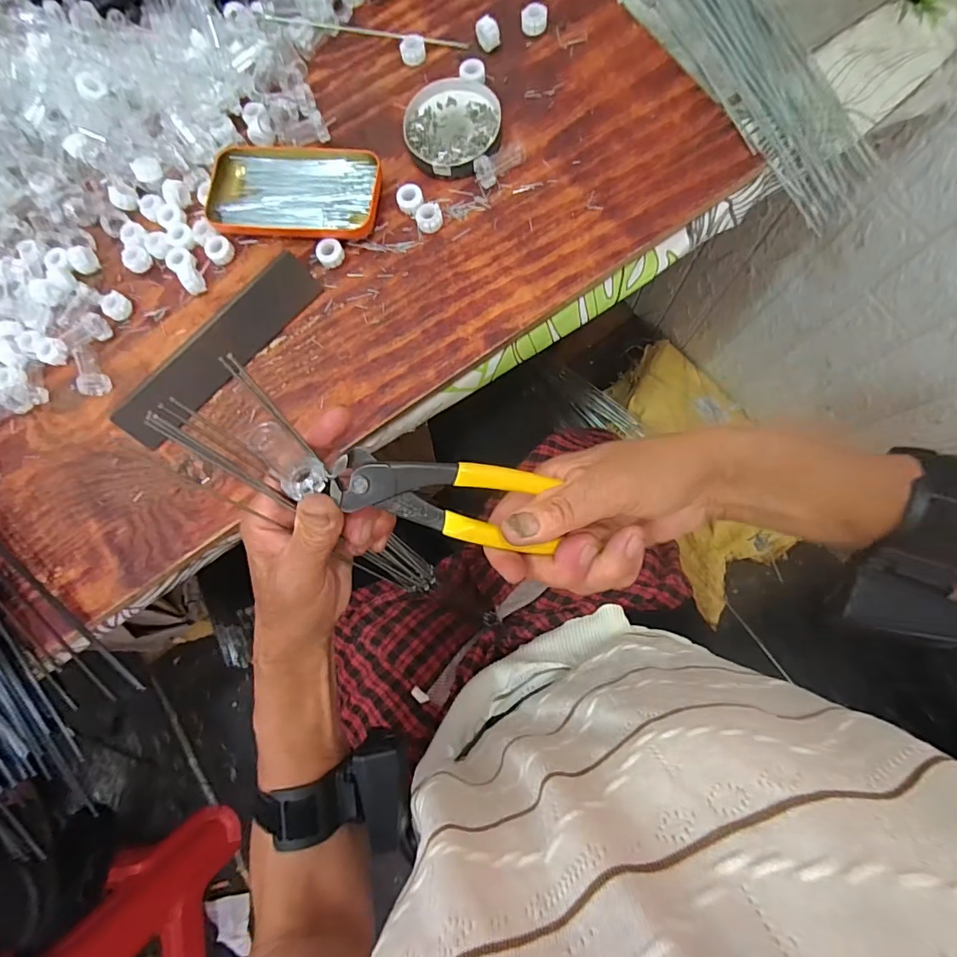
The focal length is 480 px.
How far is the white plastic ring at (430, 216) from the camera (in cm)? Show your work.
Opposite edges: (428, 202), (428, 234)
Actual span ~ 2.7 cm
Span in pixels = 234 - 202 = 32 px
Depth = focal length * actual span / span in pixels = 480 * 2.7 / 32 = 40.5 cm
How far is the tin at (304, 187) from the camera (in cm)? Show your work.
Opposite edges: (209, 188), (381, 193)
Actual span ~ 14.7 cm
Span in pixels = sqrt((381 - 209)**2 + (193 - 188)**2) = 172 px
Depth = focal length * actual span / span in pixels = 480 * 14.7 / 172 = 41.0 cm
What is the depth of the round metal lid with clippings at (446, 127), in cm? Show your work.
Opposite edges: (452, 78), (452, 178)
Actual span ~ 8.4 cm
Span in pixels = 178 - 78 = 100 px
Depth = focal length * actual span / span in pixels = 480 * 8.4 / 100 = 40.3 cm
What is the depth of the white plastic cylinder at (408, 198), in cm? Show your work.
Opposite edges: (409, 183), (410, 216)
Actual span ~ 2.8 cm
Span in pixels = sqrt((410 - 409)**2 + (216 - 183)**2) = 33 px
Depth = focal length * actual span / span in pixels = 480 * 2.8 / 33 = 40.7 cm
